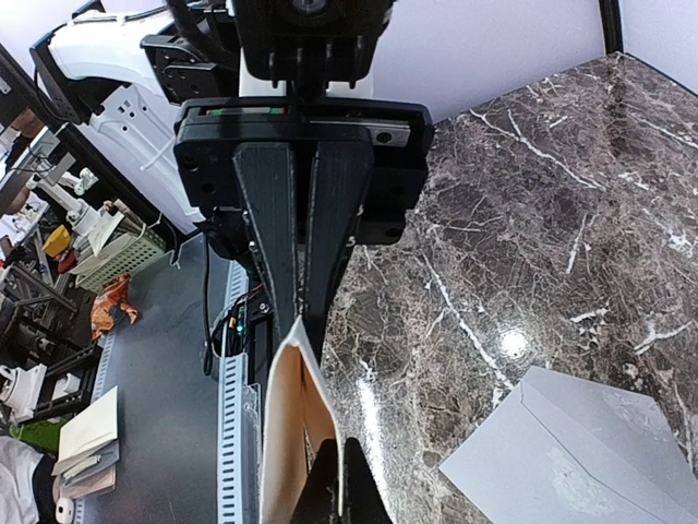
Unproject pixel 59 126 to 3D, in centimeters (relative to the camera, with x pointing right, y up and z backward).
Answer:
(-51.8, 25.4, -52.8)

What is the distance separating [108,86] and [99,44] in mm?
128

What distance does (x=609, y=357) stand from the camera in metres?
0.272

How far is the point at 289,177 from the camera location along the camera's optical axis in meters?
0.116

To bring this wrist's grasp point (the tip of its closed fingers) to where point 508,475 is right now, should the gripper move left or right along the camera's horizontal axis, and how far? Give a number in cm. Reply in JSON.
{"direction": "right", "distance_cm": 14.3}

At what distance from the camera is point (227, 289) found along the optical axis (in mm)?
587

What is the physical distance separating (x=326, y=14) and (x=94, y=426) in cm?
71.3

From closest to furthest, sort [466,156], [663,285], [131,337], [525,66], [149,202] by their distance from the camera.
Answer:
1. [663,285]
2. [466,156]
3. [525,66]
4. [131,337]
5. [149,202]

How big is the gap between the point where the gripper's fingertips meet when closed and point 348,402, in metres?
0.299

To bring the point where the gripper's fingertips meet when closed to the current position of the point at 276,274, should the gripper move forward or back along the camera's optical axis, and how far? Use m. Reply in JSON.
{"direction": "forward", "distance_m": 0.017}

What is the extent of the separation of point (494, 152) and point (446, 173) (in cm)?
7.9

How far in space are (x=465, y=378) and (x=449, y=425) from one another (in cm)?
4.8

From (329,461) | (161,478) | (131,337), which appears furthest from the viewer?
(131,337)

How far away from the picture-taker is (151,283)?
73.6 cm

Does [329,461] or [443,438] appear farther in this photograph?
[443,438]

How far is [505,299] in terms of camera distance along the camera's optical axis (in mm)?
361

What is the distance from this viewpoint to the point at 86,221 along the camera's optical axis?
1082mm

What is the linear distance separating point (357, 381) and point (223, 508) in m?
0.221

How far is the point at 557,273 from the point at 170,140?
46.0cm

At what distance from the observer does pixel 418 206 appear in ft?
1.644

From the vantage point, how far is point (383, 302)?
1.423 ft

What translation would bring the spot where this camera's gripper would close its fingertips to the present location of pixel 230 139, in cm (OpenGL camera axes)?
(-3.7, 9.4, -2.5)

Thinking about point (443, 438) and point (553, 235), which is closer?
point (443, 438)

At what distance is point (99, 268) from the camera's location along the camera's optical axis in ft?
2.443

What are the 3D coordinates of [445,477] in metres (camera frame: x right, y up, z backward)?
(0.095, -0.190, -0.285)

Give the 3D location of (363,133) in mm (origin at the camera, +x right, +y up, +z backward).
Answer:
(9, 44, -123)

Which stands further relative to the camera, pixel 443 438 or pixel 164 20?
pixel 443 438
